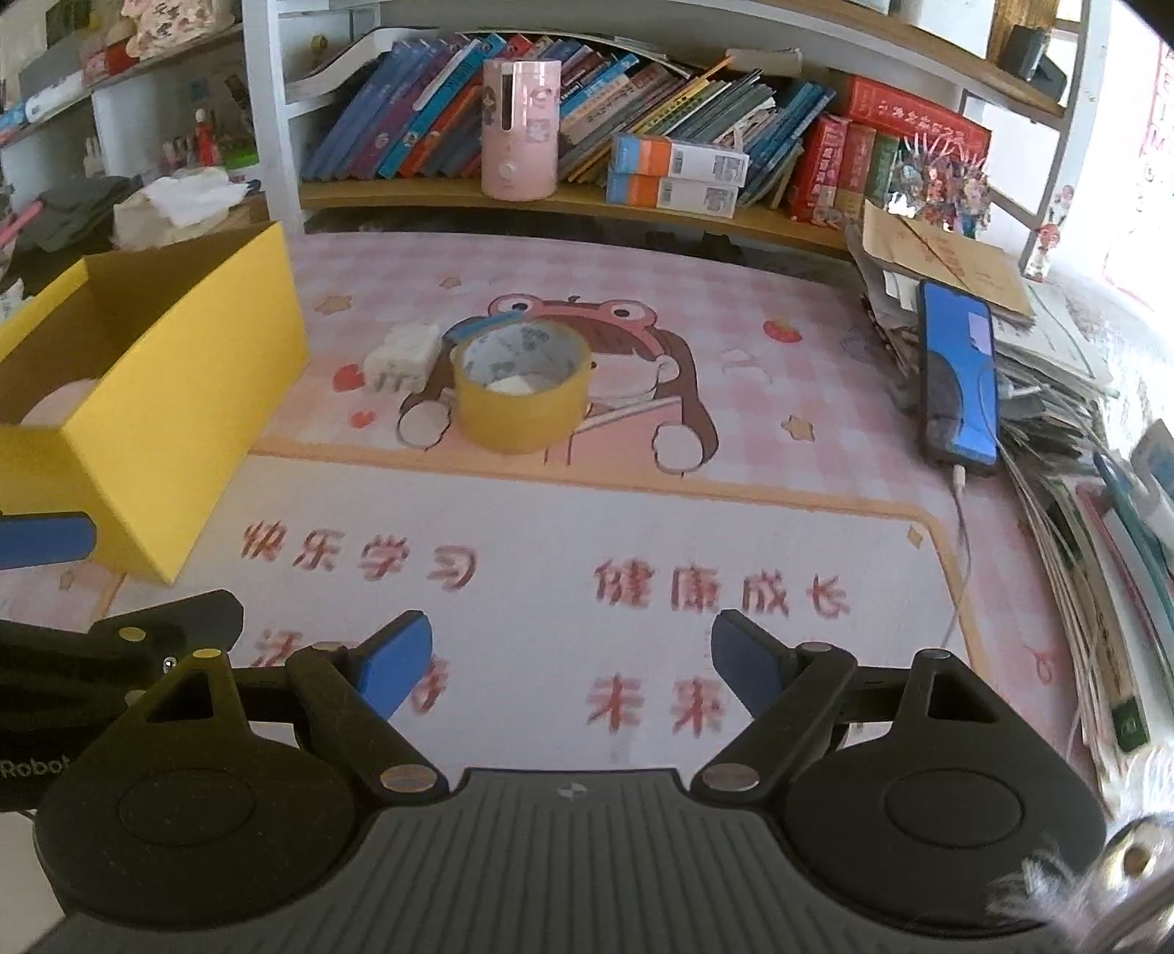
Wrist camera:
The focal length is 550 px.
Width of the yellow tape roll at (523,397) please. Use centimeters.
8.4 centimetres, roughly.
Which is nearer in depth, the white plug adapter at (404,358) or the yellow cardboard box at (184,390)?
The yellow cardboard box is closer.
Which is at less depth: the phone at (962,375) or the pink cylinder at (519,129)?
The phone, it seems.
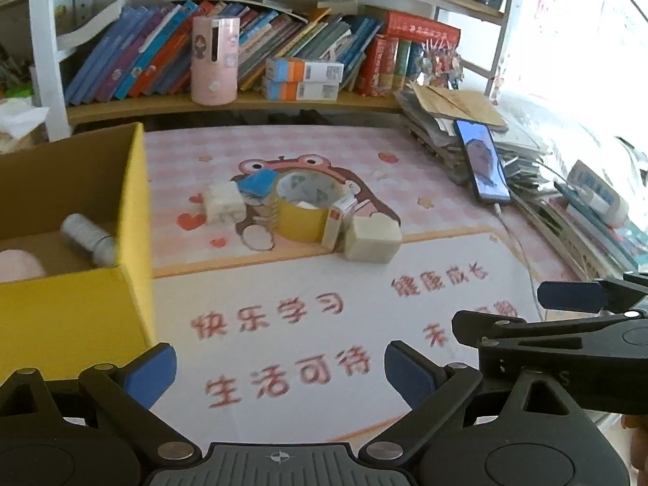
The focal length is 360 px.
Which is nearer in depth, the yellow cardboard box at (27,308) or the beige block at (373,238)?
The yellow cardboard box is closer.
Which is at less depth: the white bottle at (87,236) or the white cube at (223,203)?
The white bottle, it seems.
